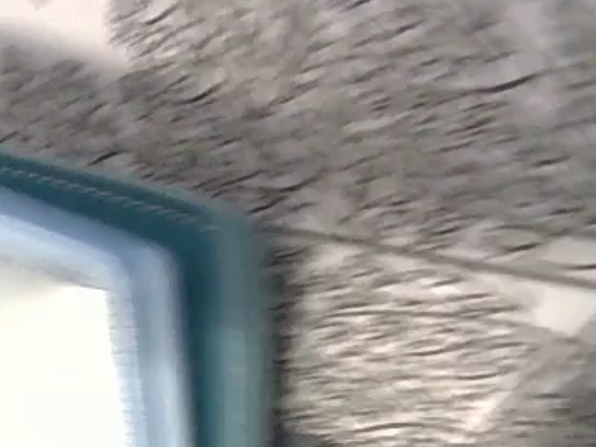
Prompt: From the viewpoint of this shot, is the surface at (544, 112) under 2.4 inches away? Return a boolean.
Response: False

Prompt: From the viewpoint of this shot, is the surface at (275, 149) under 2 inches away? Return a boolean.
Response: False

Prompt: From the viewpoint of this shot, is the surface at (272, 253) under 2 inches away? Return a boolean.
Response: False

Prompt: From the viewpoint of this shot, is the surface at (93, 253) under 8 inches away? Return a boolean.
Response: True

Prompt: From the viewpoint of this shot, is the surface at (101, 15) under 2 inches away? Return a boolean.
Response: False

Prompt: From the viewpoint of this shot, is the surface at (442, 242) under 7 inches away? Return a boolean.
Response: True

